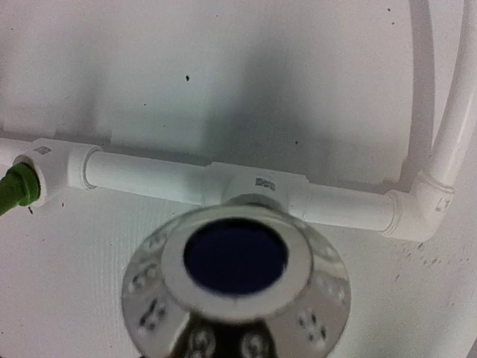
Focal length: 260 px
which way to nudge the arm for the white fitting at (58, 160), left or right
Should be left.
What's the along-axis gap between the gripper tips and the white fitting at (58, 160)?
About 8 cm along the axis.
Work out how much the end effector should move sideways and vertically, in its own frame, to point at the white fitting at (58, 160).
The gripper should go 12 cm to the left and 3 cm up.
